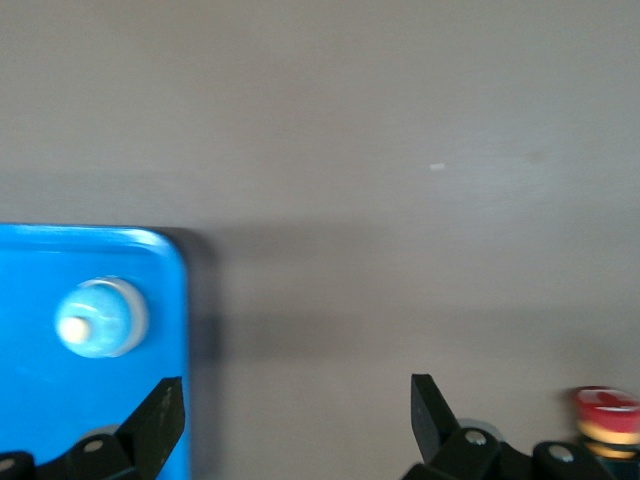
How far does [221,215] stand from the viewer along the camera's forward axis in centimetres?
30.9

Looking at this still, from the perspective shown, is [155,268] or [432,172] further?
[155,268]

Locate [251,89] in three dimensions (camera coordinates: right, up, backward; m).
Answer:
(-0.055, 0.117, -0.298)

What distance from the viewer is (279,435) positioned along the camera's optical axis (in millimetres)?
320

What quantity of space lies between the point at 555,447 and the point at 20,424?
0.428 metres

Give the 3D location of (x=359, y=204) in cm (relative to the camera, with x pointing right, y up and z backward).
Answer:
(2.8, 2.8, -29.6)

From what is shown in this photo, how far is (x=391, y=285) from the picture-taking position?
0.298 meters

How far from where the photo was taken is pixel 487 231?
11.27 inches

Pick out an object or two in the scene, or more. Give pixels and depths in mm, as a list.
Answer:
- bell (99, 317): 288 mm

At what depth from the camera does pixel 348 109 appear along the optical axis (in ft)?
0.953

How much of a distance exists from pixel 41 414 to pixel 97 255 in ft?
0.516

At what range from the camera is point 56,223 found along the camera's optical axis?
0.328 meters

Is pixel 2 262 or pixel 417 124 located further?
pixel 2 262

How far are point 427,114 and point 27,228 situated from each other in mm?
314

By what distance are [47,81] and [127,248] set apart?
6.09 inches

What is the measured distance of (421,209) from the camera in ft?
0.953

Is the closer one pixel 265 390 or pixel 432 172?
pixel 432 172

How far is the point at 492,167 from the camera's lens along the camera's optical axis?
282 mm
